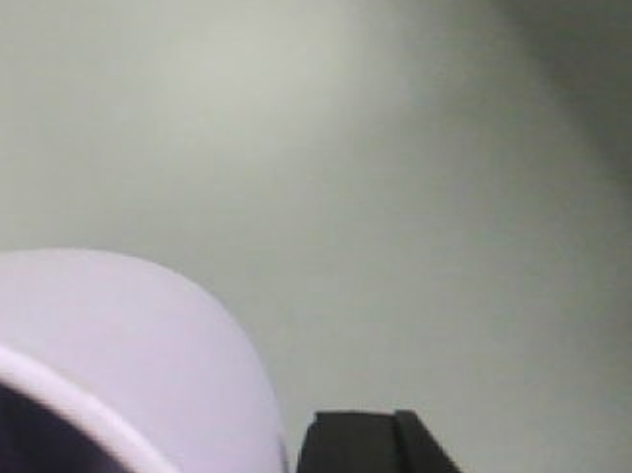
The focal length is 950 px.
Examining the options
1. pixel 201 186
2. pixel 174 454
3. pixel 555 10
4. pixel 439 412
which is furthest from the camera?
pixel 555 10

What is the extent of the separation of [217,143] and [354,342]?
1.223 ft

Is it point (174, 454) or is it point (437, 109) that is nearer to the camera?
point (174, 454)

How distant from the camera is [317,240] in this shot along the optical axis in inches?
53.50

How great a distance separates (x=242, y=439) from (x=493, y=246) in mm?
1286

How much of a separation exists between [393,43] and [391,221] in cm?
32.1

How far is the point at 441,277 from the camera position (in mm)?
1338

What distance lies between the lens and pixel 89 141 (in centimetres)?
142.3

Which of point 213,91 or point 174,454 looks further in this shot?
point 213,91

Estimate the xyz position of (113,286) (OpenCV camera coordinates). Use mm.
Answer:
(-25, 6, 118)

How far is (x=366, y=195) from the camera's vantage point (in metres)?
1.394

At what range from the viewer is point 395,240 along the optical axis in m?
1.363

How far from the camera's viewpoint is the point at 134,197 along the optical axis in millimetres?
1380

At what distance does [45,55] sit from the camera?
1499mm

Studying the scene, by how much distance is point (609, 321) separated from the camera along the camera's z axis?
1.314 meters

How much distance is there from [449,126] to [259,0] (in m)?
0.381

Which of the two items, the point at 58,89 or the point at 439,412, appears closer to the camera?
the point at 439,412

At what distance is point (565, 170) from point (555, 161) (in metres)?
0.020

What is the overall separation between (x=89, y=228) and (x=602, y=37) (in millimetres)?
849

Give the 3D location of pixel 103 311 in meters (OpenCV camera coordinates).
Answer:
(-0.024, 0.008, 0.105)

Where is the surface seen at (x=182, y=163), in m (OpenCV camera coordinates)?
(-0.198, -0.109, 1.410)

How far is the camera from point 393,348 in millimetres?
1288

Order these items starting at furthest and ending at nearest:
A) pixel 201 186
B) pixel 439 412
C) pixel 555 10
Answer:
pixel 555 10
pixel 201 186
pixel 439 412
